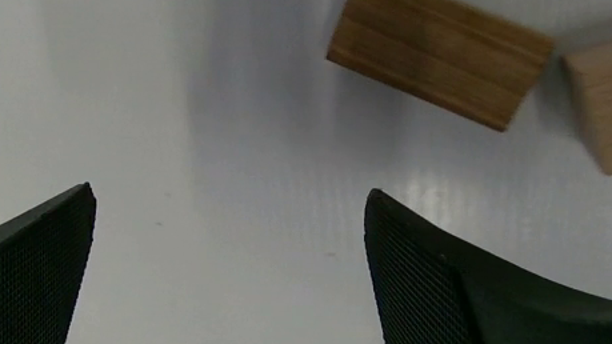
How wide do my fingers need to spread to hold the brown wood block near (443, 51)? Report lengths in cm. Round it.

Roughly 3 cm

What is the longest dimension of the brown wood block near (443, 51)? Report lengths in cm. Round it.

Roughly 6 cm

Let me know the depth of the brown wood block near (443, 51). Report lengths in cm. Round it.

Roughly 15 cm

